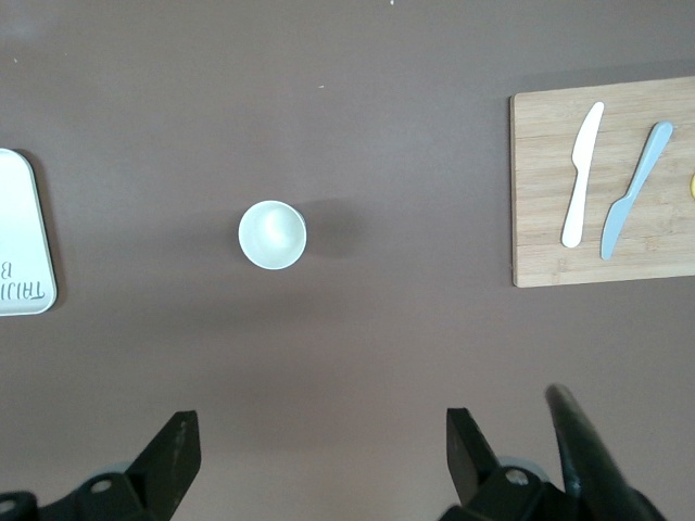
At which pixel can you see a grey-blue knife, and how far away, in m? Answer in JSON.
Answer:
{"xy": [635, 191], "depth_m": 0.510}

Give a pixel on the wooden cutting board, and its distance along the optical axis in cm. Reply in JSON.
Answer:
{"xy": [603, 185], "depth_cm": 51.2}

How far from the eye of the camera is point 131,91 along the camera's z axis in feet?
1.714

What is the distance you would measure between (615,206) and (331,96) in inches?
14.79

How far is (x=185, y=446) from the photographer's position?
0.137 meters

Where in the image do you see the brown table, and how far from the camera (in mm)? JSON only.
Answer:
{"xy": [348, 358], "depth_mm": 578}

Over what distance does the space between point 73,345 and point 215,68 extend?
42.9cm

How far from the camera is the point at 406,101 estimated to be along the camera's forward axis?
514 millimetres

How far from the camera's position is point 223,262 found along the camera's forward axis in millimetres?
560

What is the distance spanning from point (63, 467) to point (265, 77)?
0.638 meters

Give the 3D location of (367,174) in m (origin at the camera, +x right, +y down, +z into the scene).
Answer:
(0.022, -0.111, 0.532)

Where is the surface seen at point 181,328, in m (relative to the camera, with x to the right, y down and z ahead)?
(-0.233, 0.091, 0.579)

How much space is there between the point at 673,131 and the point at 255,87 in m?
0.507

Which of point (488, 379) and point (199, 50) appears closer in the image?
point (199, 50)

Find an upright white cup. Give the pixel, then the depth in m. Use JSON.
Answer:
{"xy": [273, 234], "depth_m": 0.523}

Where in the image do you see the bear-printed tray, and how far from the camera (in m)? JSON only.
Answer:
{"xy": [22, 233], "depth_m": 0.559}

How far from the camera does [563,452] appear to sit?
10.9 cm

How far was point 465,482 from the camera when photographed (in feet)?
0.411

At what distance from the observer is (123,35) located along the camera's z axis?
20.09 inches

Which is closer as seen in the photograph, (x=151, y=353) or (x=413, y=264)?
(x=413, y=264)

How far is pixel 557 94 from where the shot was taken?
49.4cm

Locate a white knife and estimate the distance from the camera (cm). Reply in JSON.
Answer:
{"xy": [581, 175], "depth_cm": 50.9}

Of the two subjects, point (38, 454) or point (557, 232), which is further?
point (38, 454)
